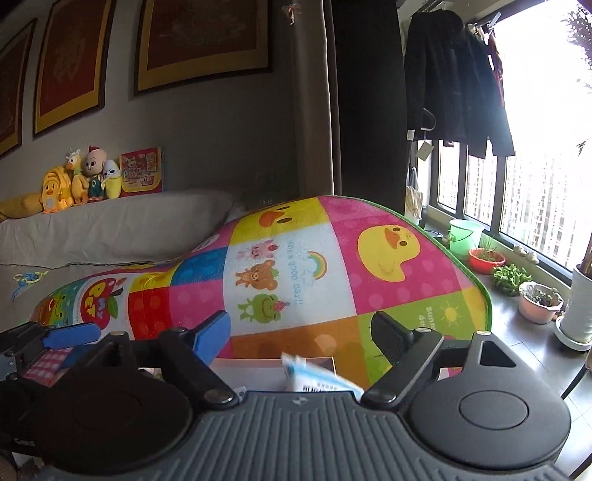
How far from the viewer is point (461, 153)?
2.563 m

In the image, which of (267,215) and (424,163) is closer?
(267,215)

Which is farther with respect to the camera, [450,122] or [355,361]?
[450,122]

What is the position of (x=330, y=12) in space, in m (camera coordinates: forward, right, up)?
(0.554, 0.086, 0.660)

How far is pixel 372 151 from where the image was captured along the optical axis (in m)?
0.864

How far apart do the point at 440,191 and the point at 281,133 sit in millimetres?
2789

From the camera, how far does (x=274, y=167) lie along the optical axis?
3.795ft

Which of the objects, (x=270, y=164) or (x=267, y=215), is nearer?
(x=267, y=215)

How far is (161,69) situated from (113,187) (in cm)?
63.9

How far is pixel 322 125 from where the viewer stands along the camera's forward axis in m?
0.668

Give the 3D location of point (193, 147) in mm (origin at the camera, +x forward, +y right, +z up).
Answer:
(1140, -484, 464)

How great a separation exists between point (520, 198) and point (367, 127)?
6.458ft

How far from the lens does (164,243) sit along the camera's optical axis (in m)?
1.023

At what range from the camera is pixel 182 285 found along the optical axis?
44.3cm

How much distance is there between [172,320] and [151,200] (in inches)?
31.50

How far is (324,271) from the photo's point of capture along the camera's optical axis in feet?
1.459

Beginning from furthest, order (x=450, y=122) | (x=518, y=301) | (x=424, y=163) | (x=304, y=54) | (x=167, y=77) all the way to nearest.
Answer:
(x=424, y=163) → (x=518, y=301) → (x=450, y=122) → (x=167, y=77) → (x=304, y=54)

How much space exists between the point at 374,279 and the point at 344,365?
0.476 feet

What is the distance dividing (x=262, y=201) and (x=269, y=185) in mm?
131

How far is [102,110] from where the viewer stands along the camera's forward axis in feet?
3.474

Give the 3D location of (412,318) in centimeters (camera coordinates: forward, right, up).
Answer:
(39.9, 17.8, -10.9)

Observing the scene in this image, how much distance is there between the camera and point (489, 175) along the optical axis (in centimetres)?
217.3

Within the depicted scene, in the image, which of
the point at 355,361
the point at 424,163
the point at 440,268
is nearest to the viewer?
the point at 355,361
